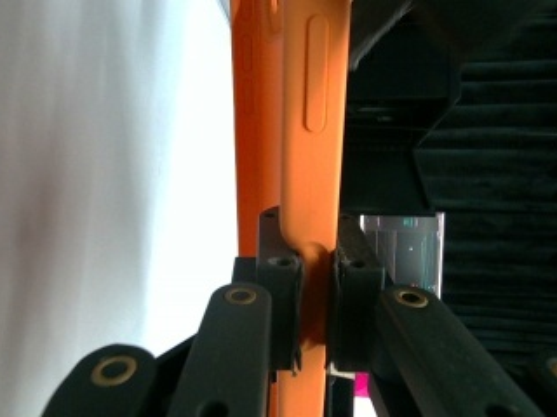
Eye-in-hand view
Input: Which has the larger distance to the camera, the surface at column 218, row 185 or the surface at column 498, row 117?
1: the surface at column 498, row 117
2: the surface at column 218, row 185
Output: 1
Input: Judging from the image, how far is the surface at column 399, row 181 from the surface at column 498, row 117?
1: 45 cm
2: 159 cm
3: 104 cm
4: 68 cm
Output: 4
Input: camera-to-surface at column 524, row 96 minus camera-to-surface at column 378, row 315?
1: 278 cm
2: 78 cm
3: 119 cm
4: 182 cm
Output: 4
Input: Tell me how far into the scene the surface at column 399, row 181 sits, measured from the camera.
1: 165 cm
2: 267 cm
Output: 1
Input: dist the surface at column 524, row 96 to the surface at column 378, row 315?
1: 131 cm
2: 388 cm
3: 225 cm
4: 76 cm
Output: 3
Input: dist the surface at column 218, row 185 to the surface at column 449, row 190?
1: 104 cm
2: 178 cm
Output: 2
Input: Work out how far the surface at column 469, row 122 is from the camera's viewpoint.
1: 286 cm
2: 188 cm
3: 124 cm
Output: 2
